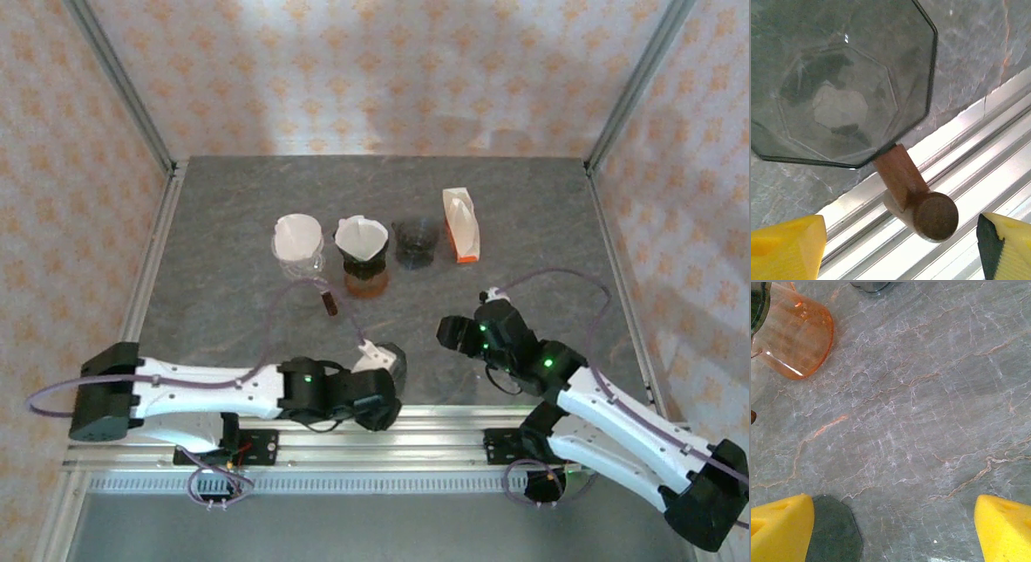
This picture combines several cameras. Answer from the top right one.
the smoky dripper at pixel x=825, y=75 relative offset (hand frame) (meters; use signs: + is right and up and forward): (-0.057, +0.042, +0.104)
the rail at pixel x=1030, y=134 left-right relation to gripper: right
fingers to the rail at pixel x=1030, y=134 forward along the gripper's axis (meters): 0.119
